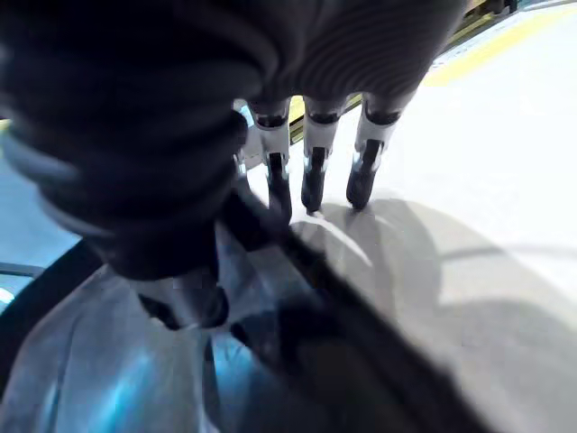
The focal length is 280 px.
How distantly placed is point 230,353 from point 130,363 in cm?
5.4

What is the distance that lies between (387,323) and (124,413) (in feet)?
0.368

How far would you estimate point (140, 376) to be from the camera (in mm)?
110

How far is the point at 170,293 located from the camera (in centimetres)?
7.9

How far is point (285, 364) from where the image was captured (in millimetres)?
90

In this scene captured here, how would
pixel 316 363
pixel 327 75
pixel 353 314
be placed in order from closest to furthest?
pixel 327 75 < pixel 316 363 < pixel 353 314

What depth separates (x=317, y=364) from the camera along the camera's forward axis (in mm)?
89

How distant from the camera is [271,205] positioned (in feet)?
0.544

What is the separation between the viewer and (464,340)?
95mm

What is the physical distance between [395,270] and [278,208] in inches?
3.28

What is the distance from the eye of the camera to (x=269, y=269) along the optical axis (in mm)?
121

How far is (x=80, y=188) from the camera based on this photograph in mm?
73

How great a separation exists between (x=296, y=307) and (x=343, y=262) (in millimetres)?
29

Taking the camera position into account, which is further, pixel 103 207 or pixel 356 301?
pixel 356 301

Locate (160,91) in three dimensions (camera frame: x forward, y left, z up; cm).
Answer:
(7.2, 2.9, 3.6)

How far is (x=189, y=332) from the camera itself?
0.369ft

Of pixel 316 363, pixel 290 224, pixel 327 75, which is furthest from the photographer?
pixel 290 224

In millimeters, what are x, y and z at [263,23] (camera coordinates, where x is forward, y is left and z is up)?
(72, 3, 52)

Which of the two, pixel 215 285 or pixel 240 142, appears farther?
pixel 215 285

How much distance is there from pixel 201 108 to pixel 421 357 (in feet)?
0.328

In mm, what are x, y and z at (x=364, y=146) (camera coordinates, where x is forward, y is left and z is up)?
(122, -39, 36)

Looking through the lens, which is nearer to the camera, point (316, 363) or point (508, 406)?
point (508, 406)

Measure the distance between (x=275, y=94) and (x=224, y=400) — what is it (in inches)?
3.53
